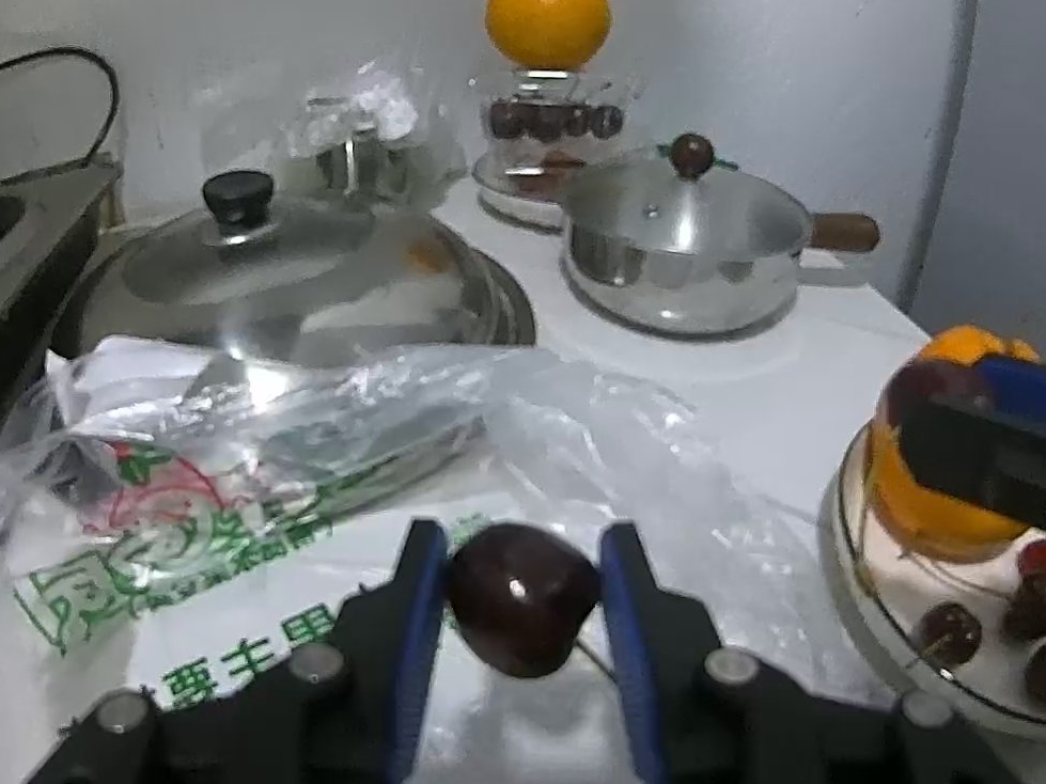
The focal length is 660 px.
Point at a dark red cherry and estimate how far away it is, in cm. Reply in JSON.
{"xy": [518, 612], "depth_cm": 10.6}
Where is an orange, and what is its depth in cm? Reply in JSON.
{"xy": [547, 13], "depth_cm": 41.1}
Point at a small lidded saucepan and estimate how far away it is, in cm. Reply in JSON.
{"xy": [683, 254], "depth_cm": 34.1}
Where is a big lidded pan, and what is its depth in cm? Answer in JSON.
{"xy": [299, 265], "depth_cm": 32.9}
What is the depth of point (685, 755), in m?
0.067
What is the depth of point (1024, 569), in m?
0.217
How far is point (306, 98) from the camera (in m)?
0.471
